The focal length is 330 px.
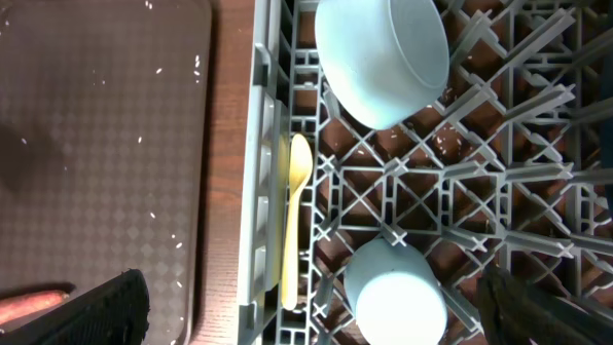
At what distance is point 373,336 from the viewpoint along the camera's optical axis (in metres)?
0.212

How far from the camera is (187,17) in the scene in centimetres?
36.0

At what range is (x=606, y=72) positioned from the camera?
0.281 m

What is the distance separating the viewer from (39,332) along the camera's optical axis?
0.061 metres

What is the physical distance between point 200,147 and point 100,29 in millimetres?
186

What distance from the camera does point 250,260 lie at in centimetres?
23.8

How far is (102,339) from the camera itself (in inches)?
3.05

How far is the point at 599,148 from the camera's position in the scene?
28.5cm

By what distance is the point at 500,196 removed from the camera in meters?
0.296

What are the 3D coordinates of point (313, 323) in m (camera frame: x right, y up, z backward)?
(0.006, -0.141, -0.309)

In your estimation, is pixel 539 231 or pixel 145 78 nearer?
pixel 539 231

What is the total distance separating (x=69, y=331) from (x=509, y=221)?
321 mm

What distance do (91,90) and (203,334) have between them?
293 millimetres

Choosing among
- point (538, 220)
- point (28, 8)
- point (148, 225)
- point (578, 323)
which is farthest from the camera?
point (28, 8)

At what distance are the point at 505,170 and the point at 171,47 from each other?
0.356 meters

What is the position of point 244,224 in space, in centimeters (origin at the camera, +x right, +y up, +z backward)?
(-4.5, -3.7, -24.0)

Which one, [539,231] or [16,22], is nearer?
[539,231]

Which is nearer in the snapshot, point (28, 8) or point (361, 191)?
point (361, 191)

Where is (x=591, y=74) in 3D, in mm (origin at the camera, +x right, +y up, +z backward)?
(250, 86, -290)

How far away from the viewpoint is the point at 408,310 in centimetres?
21.0

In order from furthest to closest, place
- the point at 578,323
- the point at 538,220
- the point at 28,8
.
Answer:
the point at 28,8 → the point at 538,220 → the point at 578,323

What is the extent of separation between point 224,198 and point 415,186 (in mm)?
189

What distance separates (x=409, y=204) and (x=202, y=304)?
0.755 ft
